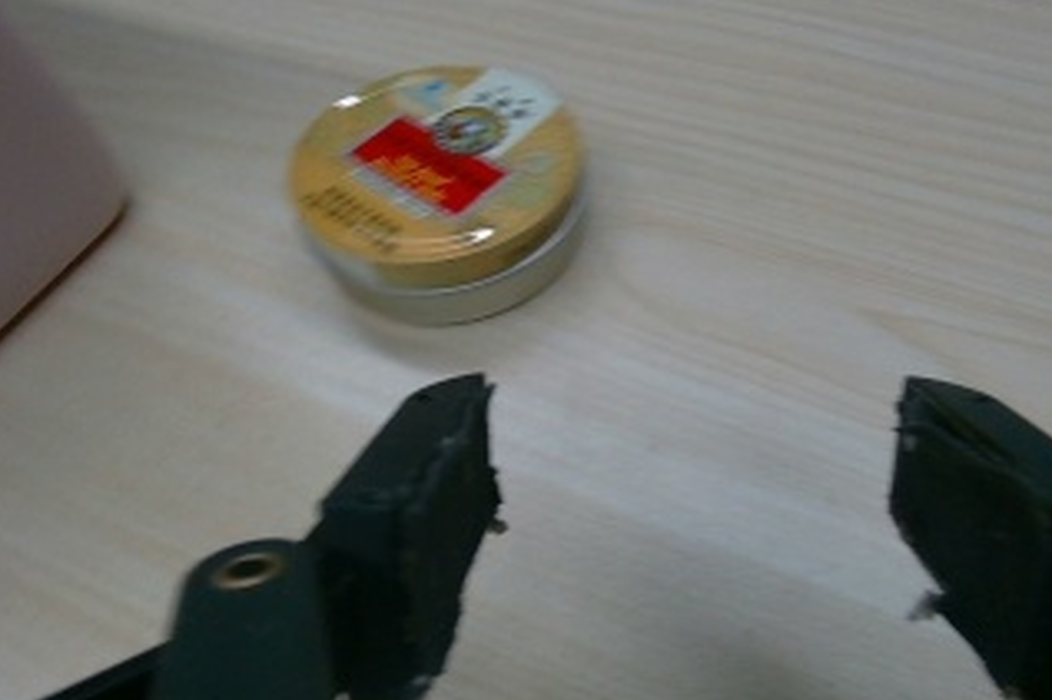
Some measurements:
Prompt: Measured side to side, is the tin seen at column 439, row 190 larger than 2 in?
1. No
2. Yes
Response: 2.

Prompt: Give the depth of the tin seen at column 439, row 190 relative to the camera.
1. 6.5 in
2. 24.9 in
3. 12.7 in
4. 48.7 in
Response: 1.

